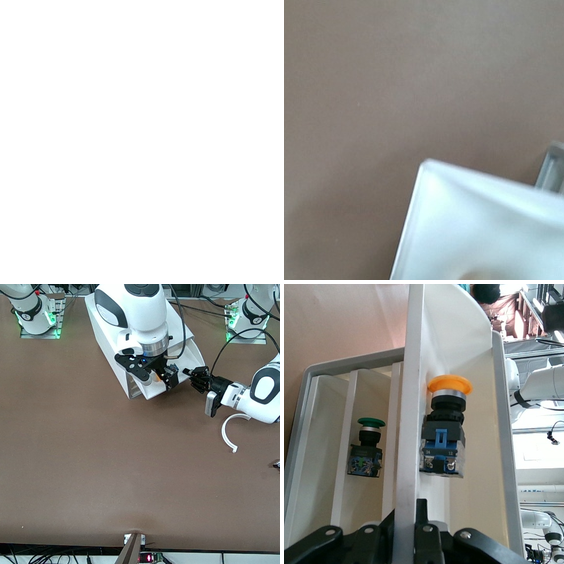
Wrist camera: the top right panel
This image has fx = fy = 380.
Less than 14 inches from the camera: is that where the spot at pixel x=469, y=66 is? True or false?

false

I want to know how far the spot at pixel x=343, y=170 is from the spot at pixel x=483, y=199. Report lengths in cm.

Straight line: 27.6 centimetres.

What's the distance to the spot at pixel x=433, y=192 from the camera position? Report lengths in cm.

That's 23.6 centimetres.

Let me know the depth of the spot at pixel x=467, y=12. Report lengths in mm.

435 millimetres, roughly.

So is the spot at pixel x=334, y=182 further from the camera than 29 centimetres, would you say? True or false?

true

